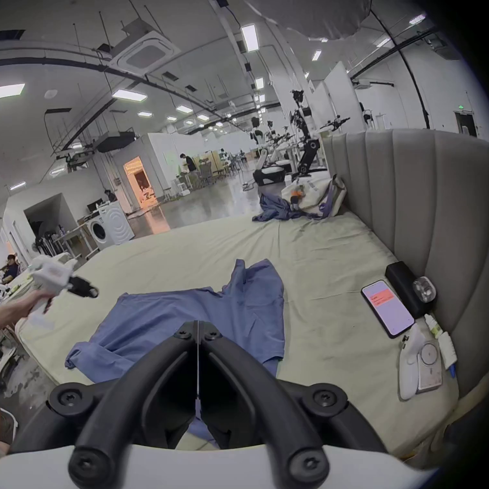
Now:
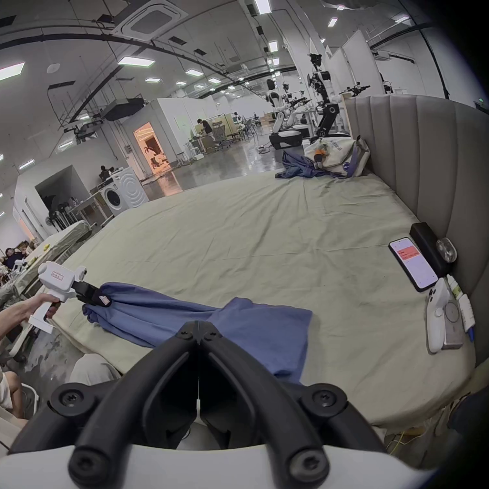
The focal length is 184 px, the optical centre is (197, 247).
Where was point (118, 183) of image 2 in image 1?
[104, 217]
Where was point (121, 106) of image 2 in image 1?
[112, 139]
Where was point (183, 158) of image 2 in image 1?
[170, 193]
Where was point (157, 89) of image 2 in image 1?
[148, 124]
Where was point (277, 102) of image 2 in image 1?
[260, 140]
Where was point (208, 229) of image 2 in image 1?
[182, 276]
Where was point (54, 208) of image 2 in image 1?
[41, 234]
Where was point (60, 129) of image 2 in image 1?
[53, 156]
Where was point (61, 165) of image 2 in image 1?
[51, 192]
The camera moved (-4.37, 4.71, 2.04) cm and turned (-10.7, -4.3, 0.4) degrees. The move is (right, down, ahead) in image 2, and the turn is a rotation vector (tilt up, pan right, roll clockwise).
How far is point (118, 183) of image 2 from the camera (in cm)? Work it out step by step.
In image 1: (104, 217)
Lens distortion: too large to triangulate
Depth ≈ 302.1 cm
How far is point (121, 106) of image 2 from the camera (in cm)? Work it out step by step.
In image 1: (112, 139)
Lens distortion: too large to triangulate
Depth ≈ 521.5 cm
